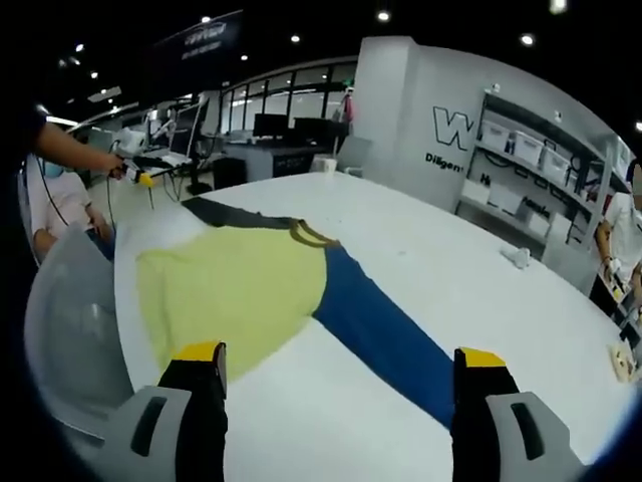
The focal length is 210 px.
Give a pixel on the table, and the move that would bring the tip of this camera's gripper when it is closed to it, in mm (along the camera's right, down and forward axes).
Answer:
[441,271], offset (256, -4, 343)

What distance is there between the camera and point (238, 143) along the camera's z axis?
2407mm

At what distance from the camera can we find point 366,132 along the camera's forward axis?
237.3 centimetres

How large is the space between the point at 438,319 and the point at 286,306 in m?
0.27

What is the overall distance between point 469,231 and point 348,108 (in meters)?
2.36

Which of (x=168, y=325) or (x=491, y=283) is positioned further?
(x=491, y=283)

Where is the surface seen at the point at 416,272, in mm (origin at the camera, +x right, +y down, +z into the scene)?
(190, 50, 454)

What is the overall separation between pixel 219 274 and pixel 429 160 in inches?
104.29

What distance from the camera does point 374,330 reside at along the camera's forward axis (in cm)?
30.3

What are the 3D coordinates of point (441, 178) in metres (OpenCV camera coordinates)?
(1.338, -0.887, 2.254)

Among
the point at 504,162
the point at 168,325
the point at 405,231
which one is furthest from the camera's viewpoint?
the point at 504,162

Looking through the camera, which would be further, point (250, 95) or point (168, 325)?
point (250, 95)

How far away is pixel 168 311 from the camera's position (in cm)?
25.7

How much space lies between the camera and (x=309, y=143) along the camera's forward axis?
2664mm

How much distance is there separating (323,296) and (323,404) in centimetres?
18.1

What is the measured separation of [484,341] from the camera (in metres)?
0.29

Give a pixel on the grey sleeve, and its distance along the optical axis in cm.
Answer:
(225, 213), 56.4 cm

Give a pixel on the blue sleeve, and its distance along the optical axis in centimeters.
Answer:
[386, 336], 29.5 centimeters

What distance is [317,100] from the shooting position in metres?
3.34

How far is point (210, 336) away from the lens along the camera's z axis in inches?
9.66
